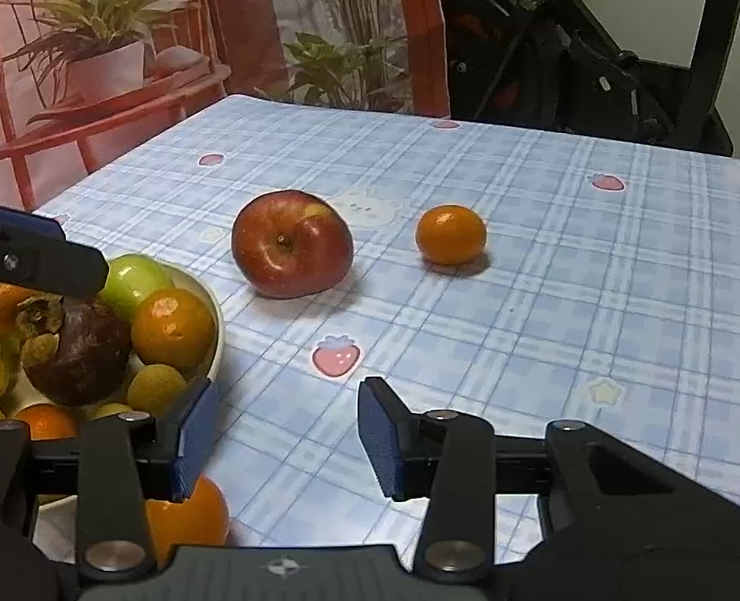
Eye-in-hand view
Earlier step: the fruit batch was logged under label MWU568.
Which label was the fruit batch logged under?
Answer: MWU568
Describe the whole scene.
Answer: A black gripper reaches over a table covered with a blue and white checked cloth decorated with strawberries and stars. A bowl of mixed fruit sits on the left, with a red apple and some orange fruits lying on the cloth. Behind the table are a reddish backdrop showing potted plants and some dark equipment.
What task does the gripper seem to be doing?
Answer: Probably picking up or sorting fruit.
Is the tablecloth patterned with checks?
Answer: Yes, it is checked.
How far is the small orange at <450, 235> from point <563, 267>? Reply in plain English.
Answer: Roughly 0.071 m.
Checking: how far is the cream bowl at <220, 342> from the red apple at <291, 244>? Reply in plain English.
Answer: That's roughly 0.068 m.
